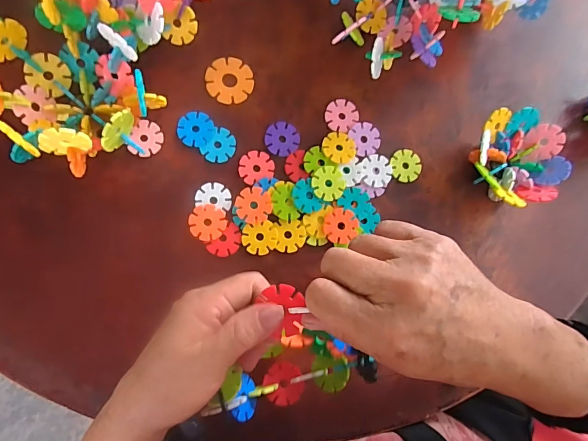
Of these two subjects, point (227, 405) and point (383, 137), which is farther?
point (383, 137)

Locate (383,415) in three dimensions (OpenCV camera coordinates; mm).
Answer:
(79, 175, 343)

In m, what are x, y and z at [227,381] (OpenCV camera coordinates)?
(-0.044, 0.105, 0.248)

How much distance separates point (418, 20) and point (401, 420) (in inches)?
14.46

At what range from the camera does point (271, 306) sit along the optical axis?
0.745ft

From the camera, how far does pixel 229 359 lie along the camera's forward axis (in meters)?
0.219

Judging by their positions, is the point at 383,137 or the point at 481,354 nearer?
the point at 481,354

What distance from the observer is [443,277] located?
0.198m

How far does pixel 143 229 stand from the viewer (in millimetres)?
335

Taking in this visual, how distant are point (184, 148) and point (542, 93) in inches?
14.40

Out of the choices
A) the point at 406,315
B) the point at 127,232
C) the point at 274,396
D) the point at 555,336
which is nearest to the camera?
the point at 406,315

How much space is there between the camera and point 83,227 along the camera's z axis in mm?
323

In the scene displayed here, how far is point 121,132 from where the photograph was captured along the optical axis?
0.946ft

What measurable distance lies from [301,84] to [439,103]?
139 millimetres

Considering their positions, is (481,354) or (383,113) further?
(383,113)

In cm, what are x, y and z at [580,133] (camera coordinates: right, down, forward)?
(30.3, -9.0, 43.8)

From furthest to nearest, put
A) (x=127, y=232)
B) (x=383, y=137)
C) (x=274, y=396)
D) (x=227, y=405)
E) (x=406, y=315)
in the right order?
1. (x=383, y=137)
2. (x=127, y=232)
3. (x=274, y=396)
4. (x=227, y=405)
5. (x=406, y=315)

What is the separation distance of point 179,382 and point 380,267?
0.127m

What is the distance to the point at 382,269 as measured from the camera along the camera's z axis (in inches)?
7.87

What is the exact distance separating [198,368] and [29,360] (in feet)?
0.603

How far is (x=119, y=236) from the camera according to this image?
33.0 cm

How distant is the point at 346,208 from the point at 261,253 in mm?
89

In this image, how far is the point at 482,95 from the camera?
0.411m
